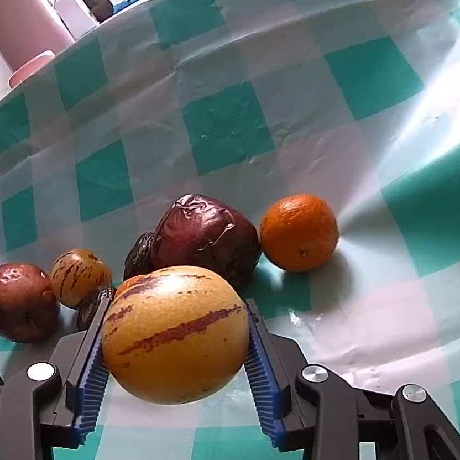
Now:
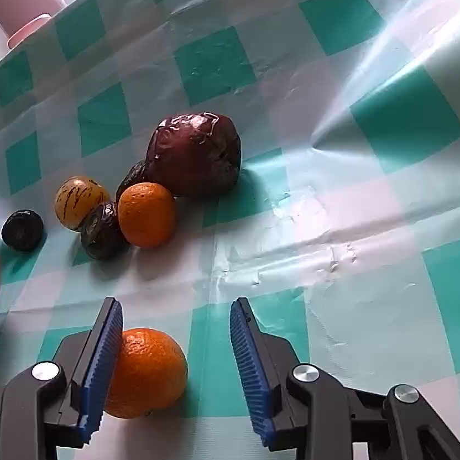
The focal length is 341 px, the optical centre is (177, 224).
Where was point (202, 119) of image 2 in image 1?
[212, 204]
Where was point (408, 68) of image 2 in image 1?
[451, 146]
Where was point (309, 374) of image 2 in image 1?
on the gripper
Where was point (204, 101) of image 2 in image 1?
[215, 170]
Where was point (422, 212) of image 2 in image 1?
[456, 329]
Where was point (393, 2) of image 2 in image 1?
[430, 56]
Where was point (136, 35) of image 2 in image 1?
[140, 86]
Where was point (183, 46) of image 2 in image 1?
[193, 102]
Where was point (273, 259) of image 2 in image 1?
hidden
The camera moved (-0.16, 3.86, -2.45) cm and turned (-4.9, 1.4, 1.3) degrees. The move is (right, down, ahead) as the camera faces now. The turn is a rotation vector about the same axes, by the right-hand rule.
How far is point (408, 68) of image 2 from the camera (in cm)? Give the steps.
Same point in image 1: (451, 146)
Lens distortion: too large to triangulate
Estimated depth ≈ 14.8 cm
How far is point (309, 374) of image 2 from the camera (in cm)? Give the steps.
Same point in image 1: it moves with the camera, so can't triangulate
Estimated depth ≈ 7.0 cm
